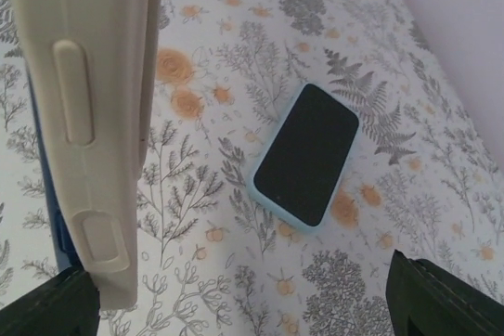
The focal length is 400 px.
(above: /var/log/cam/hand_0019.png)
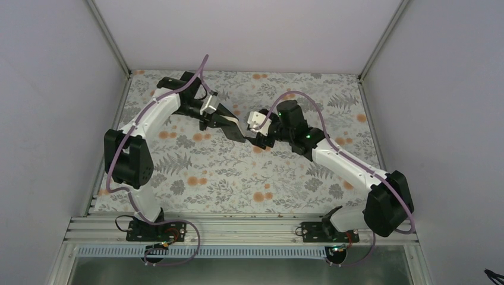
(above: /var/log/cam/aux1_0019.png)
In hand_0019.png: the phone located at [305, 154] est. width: 7 centimeters
